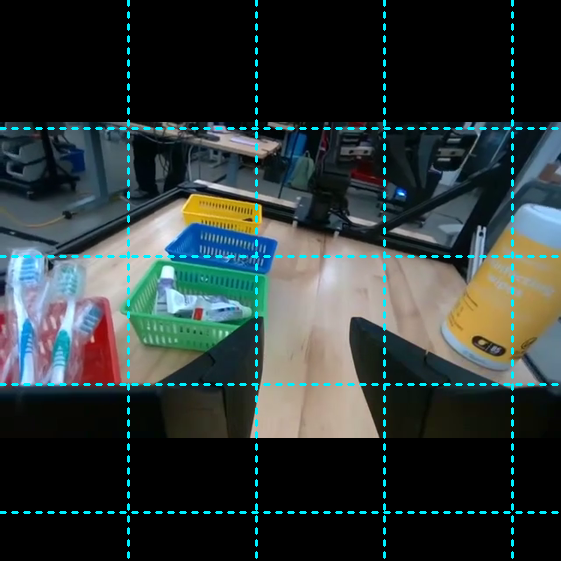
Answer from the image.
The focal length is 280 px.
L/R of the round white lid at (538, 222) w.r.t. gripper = right
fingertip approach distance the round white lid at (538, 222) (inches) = 9
